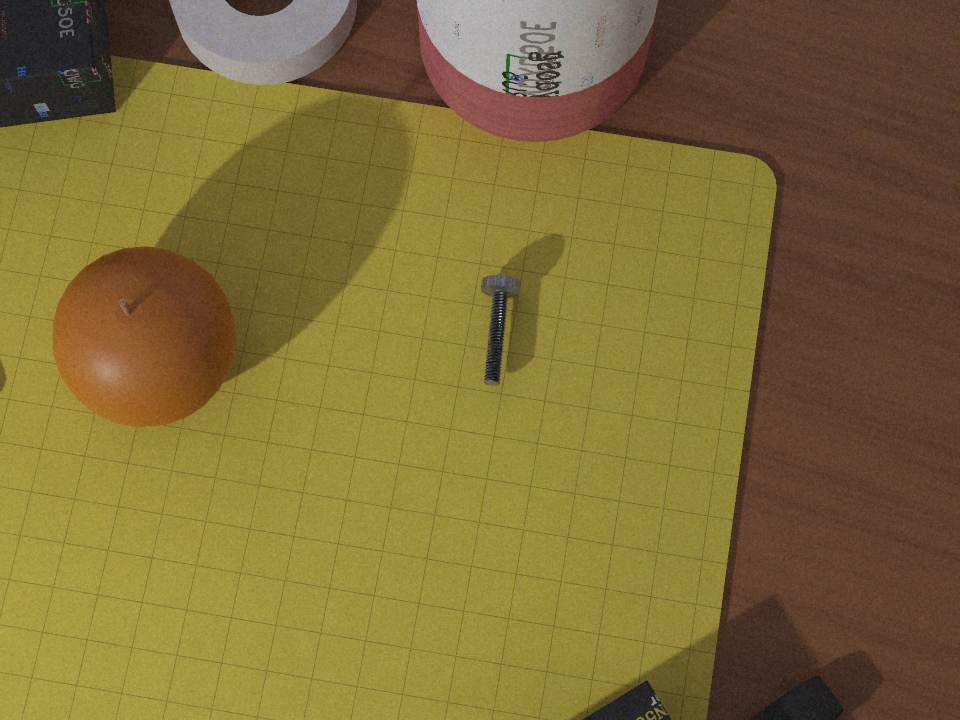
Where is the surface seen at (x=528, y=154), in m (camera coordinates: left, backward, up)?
(-0.018, -0.658, 0.077)

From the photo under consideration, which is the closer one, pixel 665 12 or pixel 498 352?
pixel 498 352

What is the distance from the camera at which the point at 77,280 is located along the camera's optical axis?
1.948ft

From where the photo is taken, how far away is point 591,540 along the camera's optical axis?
24.29 inches

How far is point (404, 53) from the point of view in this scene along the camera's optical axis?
672 mm

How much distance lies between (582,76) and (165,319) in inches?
6.57

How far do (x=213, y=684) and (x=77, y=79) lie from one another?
222 mm

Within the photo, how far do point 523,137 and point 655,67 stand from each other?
60mm

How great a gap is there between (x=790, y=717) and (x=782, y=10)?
27.0 cm

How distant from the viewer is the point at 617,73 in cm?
62.6

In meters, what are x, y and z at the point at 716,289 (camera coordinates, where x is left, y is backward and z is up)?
(-0.087, -0.643, 0.026)

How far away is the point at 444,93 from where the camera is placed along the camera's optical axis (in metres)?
0.656

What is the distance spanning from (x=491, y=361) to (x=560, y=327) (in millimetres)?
31

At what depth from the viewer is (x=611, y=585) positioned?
612 millimetres

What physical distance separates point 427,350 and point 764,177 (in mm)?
143

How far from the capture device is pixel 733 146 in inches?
26.02

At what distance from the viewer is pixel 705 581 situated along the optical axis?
0.613 m

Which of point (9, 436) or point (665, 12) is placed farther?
point (665, 12)

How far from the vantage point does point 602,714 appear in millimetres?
573

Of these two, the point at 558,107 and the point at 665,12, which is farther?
the point at 665,12

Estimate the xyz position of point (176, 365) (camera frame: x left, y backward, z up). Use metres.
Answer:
(0.101, -0.583, -0.002)
